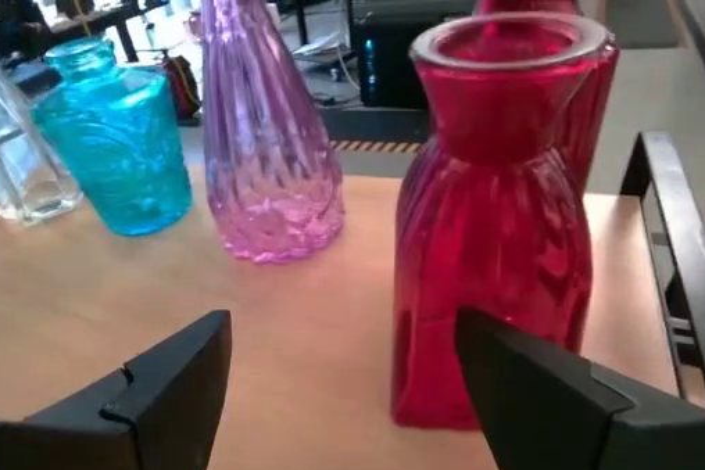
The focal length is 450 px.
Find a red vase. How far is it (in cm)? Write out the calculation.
Position in the image: (493, 236)
Edge pixels: (397, 213), (585, 226)
Span in the image = √((585 − 397)² + (226 − 213)²) = 188 px
Actual span ≈ 4.6 cm
Distance from the camera = focal length × actual span ÷ span in the image = 450 × 4.6 ÷ 188 = 11.0 cm
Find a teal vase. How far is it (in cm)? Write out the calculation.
Position in the image: (104, 117)
Edge pixels: (67, 167), (170, 96)
Span in the image = √((170 − 67)² + (167 − 96)²) = 125 px
Actual span ≈ 6.3 cm
Distance from the camera = focal length × actual span ÷ span in the image = 450 × 6.3 ÷ 125 = 22.7 cm
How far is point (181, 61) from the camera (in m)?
2.830
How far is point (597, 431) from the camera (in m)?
0.062
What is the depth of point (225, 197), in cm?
20.4
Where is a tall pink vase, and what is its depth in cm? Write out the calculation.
Position in the image: (271, 168)
Edge pixels: (206, 133), (324, 126)
Span in the image = √((324 − 206)² + (133 − 126)²) = 118 px
Actual span ≈ 5.3 cm
Distance from the camera = focal length × actual span ÷ span in the image = 450 × 5.3 ÷ 118 = 20.2 cm
